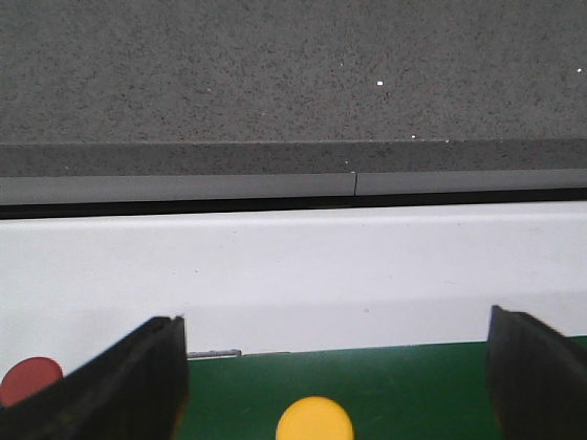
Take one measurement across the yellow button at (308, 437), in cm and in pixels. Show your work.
True size: about 3.9 cm
Endpoints: (276, 437), (353, 437)
Apparent size = 353 - 276 = 77 px
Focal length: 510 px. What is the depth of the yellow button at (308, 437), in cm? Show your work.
Depth = focal length * true size / apparent size = 510 * 3.9 / 77 = 25.8 cm
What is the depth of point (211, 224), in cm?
50.3
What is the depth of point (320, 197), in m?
0.53
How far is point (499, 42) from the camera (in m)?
0.54
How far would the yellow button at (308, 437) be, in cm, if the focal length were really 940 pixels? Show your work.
Depth = focal length * true size / apparent size = 940 * 3.9 / 77 = 47.6 cm
